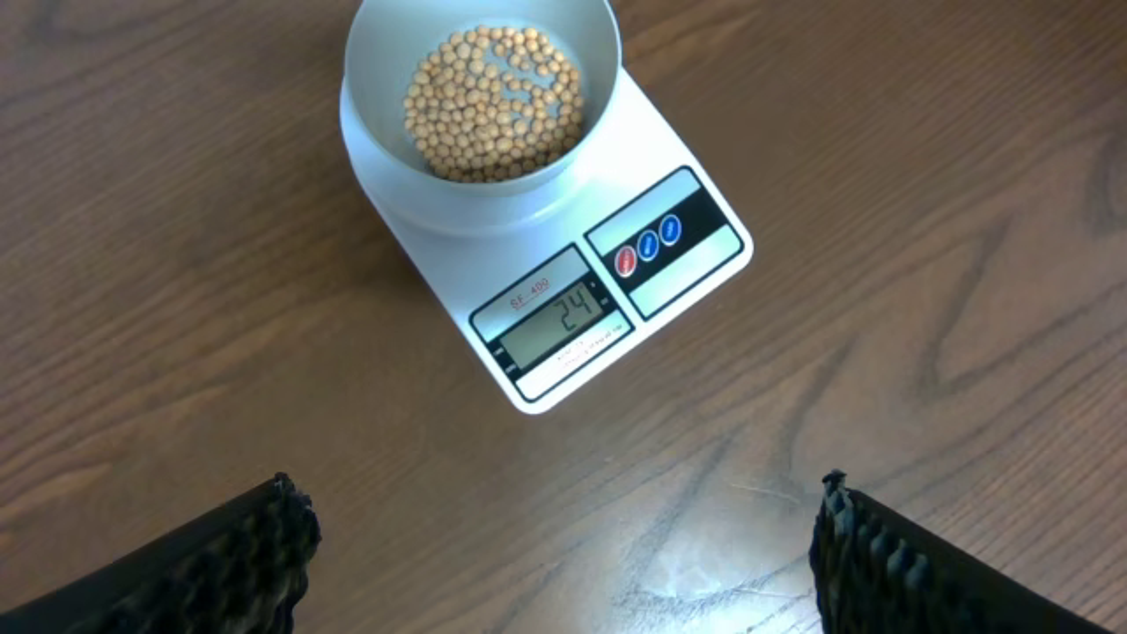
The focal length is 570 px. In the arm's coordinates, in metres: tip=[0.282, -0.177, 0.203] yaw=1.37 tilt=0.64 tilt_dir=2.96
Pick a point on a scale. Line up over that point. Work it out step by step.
Scale: pixel (589, 254)
Where the gripper would land: (570, 453)
Error right in the image ≈ 0.009 m
Error up in the image ≈ 0.101 m
Image right, in the arm's axes = (cos(yaw), sin(yaw)) = (cos(1.37), sin(1.37)) = (0.199, 0.980)
Image up, in the arm's axes = (-sin(yaw), cos(yaw)) = (-0.980, 0.199)
Move = error right × image right + error up × image up = 0.009 × (0.199, 0.980) + 0.101 × (-0.980, 0.199) = (-0.097, 0.029) m
Goal = tip + move = (0.282, -0.177) + (-0.097, 0.029) = (0.185, -0.148) m
Length of the move = √((-0.097)² + 0.029²) = 0.101 m
Lined up before the move (within 0.02 m)? 0.101 ≥ 0.02, so no
